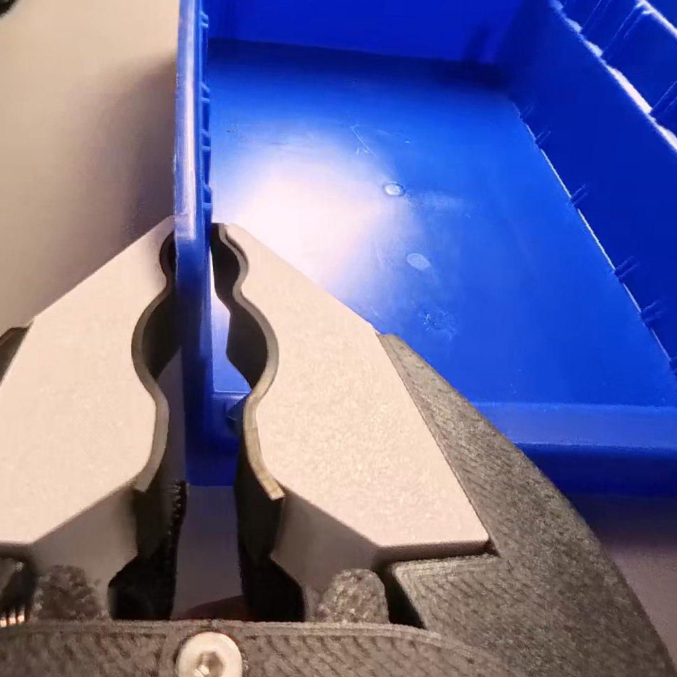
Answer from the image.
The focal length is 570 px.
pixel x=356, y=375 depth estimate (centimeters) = 9
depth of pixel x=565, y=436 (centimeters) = 15
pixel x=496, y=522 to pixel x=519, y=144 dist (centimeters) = 29
